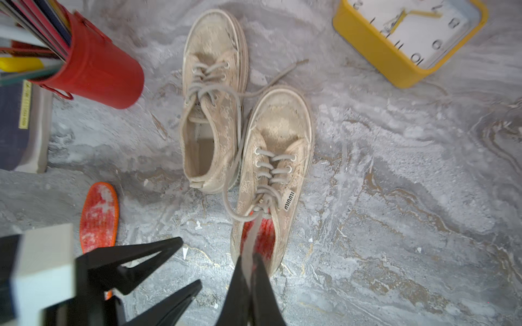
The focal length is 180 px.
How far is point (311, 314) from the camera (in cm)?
27.3
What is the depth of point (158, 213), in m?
0.319
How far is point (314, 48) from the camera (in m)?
0.281
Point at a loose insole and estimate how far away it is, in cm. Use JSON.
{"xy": [99, 215], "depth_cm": 33.0}
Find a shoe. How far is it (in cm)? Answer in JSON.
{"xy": [270, 169], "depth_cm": 22.7}
